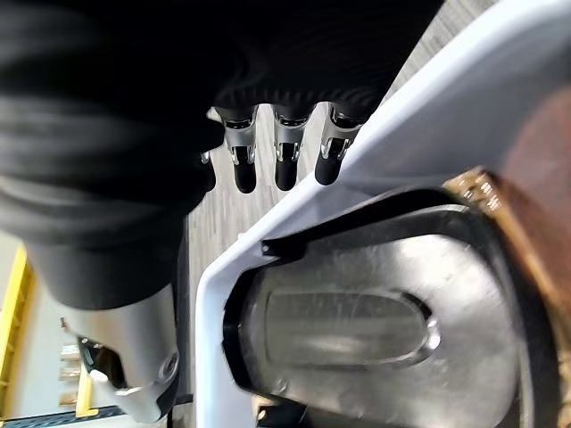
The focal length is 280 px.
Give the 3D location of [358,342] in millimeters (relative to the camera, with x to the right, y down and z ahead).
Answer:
(60, 80, 196)

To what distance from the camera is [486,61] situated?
0.129 meters

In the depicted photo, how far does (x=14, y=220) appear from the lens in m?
0.052

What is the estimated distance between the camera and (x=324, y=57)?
6.4 cm

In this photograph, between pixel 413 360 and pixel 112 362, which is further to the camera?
pixel 413 360

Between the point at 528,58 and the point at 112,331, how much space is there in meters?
0.192

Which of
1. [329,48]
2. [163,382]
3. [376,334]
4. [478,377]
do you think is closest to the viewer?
[329,48]

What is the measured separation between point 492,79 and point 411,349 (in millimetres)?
149

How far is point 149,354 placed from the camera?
7.6 cm

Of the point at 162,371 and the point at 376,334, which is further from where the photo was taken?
the point at 376,334

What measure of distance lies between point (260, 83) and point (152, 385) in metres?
0.087

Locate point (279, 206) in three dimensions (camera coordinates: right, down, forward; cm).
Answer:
(0.7, -1.8, 24.0)

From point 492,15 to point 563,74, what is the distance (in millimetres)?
47

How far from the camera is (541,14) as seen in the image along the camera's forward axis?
11.0 cm

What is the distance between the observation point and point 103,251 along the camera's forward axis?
5.8cm

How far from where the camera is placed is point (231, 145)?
6.11 inches

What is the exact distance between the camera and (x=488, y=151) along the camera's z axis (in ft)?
0.552

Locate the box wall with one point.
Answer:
[428, 117]
